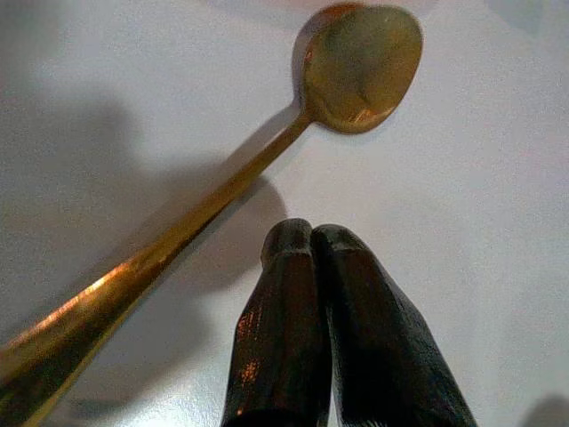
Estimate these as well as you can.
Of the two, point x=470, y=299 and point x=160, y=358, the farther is point x=470, y=299.
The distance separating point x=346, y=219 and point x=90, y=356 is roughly 8.6 centimeters.
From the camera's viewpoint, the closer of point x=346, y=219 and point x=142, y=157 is point x=142, y=157.
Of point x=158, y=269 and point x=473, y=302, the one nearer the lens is point x=158, y=269.
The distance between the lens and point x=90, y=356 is 8.7 centimeters.
